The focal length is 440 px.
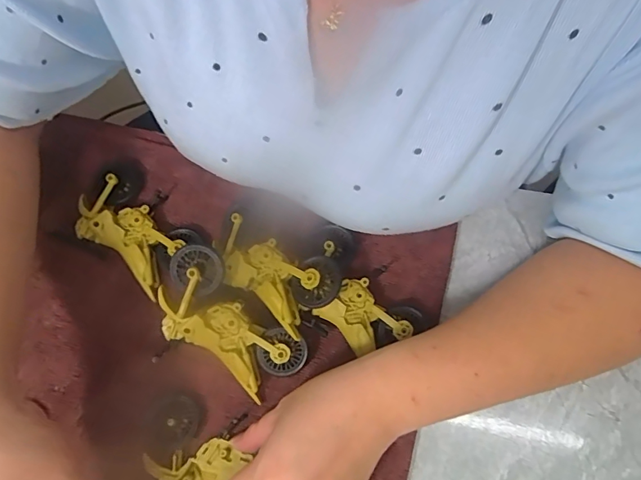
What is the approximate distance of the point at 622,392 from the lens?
0.996 feet

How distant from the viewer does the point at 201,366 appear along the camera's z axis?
1.136ft

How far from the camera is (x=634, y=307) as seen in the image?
0.247m

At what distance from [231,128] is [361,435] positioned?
0.678 feet

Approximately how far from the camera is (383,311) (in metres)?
0.324

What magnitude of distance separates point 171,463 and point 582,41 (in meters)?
0.360

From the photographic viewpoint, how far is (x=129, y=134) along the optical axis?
38.8 cm

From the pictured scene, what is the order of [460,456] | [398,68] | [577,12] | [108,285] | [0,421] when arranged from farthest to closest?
[108,285], [460,456], [0,421], [398,68], [577,12]

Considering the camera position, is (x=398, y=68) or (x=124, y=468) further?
(x=124, y=468)

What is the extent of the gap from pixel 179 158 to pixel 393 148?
198 millimetres

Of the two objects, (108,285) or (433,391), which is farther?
(108,285)

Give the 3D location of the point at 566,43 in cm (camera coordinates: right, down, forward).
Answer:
(11.4, -9.2, 19.5)

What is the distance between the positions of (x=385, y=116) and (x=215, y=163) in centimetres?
14.0

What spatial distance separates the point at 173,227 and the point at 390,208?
179 millimetres

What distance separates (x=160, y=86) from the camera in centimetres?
30.1

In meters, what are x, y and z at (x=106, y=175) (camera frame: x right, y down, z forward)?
(-0.175, -0.053, 0.381)

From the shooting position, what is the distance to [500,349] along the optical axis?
255 mm

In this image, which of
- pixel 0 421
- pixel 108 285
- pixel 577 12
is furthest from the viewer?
pixel 108 285

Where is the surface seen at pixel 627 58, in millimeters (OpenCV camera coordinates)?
(140, -83, 189)

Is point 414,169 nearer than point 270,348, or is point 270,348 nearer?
point 414,169

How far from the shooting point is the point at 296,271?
1.042 feet

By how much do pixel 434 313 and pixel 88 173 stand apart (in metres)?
0.305

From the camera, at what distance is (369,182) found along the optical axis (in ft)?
0.918
